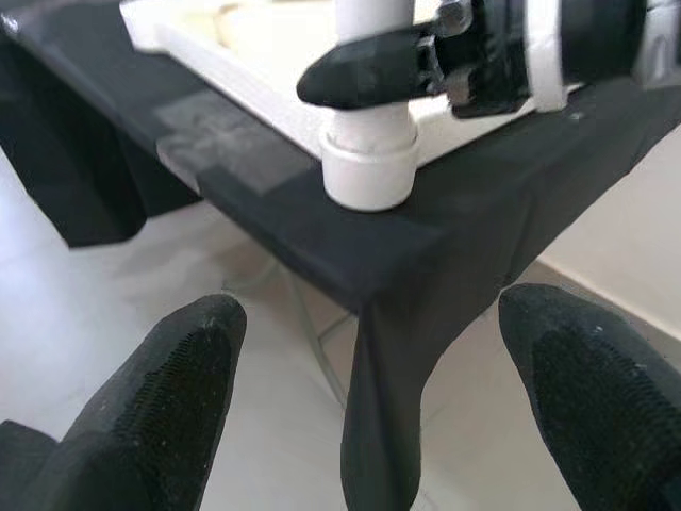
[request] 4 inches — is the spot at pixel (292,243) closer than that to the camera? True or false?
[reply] false
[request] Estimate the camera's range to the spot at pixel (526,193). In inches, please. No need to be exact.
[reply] It's 11 inches away.
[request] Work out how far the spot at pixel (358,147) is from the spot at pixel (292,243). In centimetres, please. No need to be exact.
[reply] Estimated: 6 centimetres.
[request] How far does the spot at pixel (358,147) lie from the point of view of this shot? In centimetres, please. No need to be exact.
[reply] Approximately 23 centimetres.
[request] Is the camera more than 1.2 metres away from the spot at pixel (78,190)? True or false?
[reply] false
